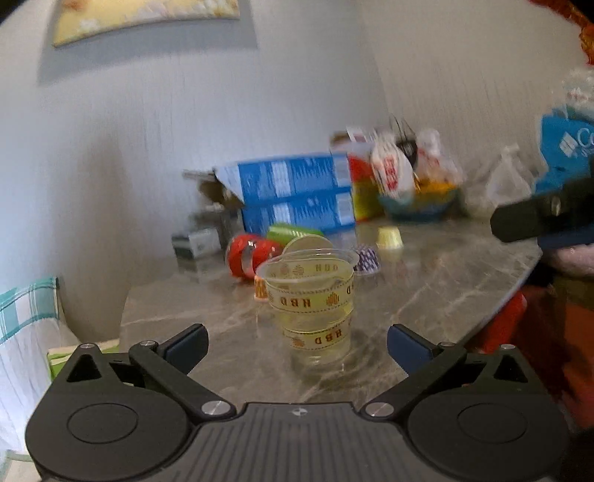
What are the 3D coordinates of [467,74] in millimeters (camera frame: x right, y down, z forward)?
(647, -716, 709)

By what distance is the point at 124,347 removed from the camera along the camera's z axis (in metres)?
0.257

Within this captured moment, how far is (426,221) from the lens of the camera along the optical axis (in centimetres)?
65.3

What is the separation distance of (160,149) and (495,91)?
1152 millimetres

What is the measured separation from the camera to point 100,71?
540 millimetres

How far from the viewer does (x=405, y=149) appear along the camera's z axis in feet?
3.221

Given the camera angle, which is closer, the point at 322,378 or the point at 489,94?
the point at 322,378

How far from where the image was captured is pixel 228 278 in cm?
46.2

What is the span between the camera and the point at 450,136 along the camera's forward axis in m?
0.895

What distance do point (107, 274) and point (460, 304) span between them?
844 mm

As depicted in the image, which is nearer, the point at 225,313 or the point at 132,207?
the point at 225,313

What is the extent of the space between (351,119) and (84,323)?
1.233m

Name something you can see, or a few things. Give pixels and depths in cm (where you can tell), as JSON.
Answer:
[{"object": "red tape roll", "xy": [249, 256], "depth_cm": 39.7}, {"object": "yellow liner", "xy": [389, 237], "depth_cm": 47.2}, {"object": "blue bowl", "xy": [420, 206], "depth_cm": 62.4}, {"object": "clear plastic cup", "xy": [314, 310]}]

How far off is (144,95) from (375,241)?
79.0 centimetres

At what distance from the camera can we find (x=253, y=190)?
0.599 metres

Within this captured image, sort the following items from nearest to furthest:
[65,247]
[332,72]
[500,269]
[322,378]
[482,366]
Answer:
[482,366] < [322,378] < [500,269] < [65,247] < [332,72]

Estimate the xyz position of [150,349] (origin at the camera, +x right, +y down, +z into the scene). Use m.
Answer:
(-0.055, 0.032, 0.091)

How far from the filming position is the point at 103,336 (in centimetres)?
68.7
